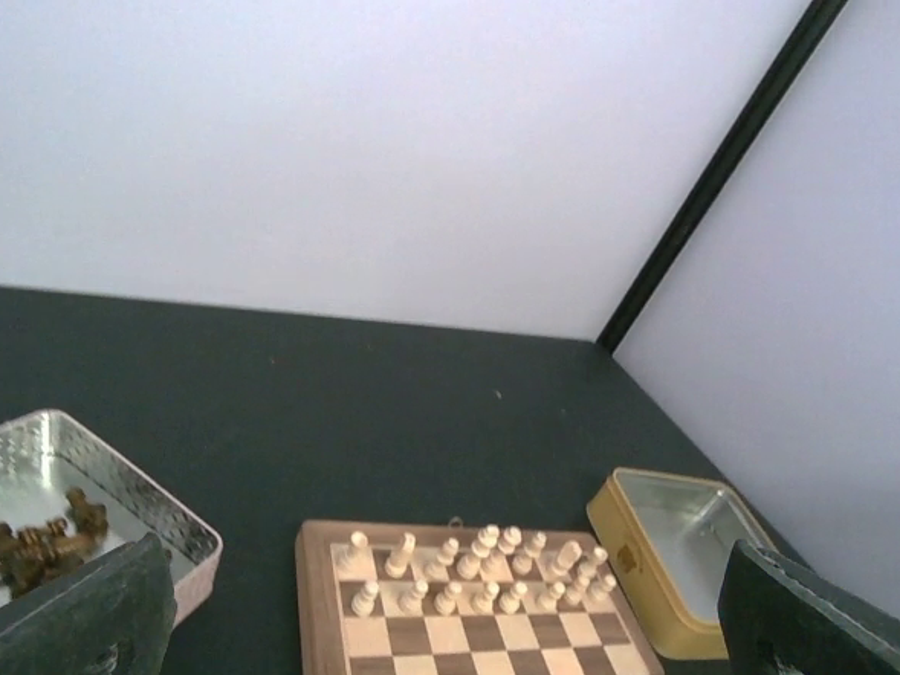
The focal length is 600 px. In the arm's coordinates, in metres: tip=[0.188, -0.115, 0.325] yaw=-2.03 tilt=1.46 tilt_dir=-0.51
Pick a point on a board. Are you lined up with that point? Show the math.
Board: at (460, 672)
Spot straight below the gripper: below the picture
Gap right in the picture ~ 0.131 m
Gap up in the picture ~ 0.174 m
Picture right, in the arm's axes = (cos(yaw), sin(yaw)) = (cos(-2.03), sin(-2.03)) = (-0.443, -0.896)
Picture up, in the arm's axes = (-sin(yaw), cos(yaw)) = (0.896, -0.443)
Move = gap right * picture right + gap up * picture up = 0.131 * (-0.443, -0.896) + 0.174 * (0.896, -0.443) = (0.098, -0.194) m
New position = tip + move = (0.188, -0.115) + (0.098, -0.194) = (0.286, -0.309) m
Length of the move = sqrt(0.098**2 + (-0.194)**2) = 0.217 m
Lined up (within 0.02 m)? 0.217 >= 0.02, so no
